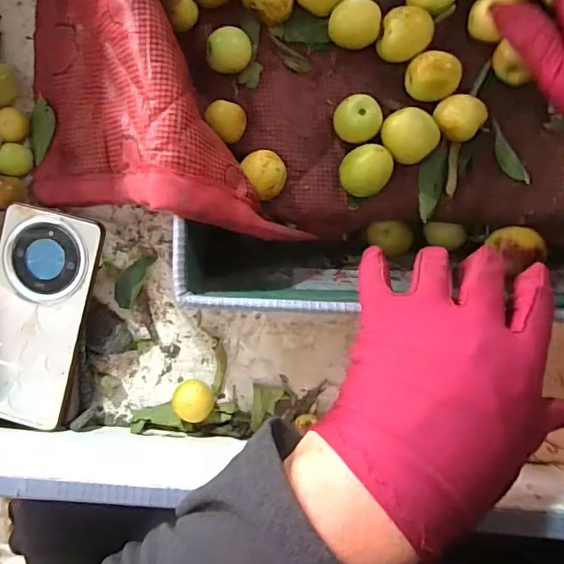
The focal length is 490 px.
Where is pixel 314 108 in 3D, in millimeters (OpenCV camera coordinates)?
(22, -135, 379)

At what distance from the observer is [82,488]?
28.9 cm

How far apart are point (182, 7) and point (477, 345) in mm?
301

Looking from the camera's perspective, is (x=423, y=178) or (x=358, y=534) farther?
(x=423, y=178)

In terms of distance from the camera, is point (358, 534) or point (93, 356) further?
point (93, 356)

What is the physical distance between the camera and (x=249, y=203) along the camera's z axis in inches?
13.29

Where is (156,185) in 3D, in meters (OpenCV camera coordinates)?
(-0.080, -0.061, 0.294)

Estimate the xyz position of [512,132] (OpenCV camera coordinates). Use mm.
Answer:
(166, -113, 391)

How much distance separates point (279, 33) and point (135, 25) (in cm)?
12.6

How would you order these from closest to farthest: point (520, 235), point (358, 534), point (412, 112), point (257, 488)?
point (358, 534)
point (257, 488)
point (412, 112)
point (520, 235)

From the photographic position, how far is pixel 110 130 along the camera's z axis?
32.8cm

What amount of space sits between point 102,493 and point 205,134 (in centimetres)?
23.3

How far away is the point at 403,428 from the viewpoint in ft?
0.76

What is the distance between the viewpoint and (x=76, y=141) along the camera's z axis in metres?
0.37

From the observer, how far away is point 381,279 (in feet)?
1.00

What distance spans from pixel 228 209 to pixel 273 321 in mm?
117

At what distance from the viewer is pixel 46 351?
359 millimetres

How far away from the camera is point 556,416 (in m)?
0.29

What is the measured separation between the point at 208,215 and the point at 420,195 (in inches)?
6.80

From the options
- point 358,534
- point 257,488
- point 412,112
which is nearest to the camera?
point 358,534

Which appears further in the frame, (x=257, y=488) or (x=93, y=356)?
(x=93, y=356)

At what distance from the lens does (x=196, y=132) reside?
0.30m

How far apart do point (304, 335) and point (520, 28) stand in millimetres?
256
